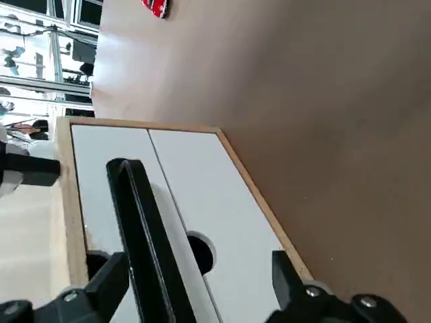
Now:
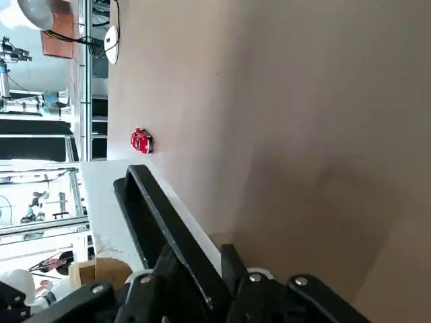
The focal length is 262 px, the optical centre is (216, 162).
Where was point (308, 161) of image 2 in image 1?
out of view
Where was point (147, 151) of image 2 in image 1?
[160, 14]
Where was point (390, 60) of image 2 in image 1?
out of view
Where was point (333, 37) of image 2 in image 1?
out of view
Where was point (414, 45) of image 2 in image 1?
out of view
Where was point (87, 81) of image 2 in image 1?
out of view
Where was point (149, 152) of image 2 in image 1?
[163, 16]
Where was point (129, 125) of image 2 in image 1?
out of view
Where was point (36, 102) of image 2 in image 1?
out of view
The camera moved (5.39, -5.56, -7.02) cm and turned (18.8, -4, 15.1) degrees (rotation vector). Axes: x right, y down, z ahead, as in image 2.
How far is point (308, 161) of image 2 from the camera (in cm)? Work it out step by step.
In image 1: out of view, so can't triangulate
Estimated depth ≈ 26.0 cm
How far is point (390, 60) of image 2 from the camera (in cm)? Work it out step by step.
In image 1: out of view, so can't triangulate
Estimated depth ≈ 19.1 cm
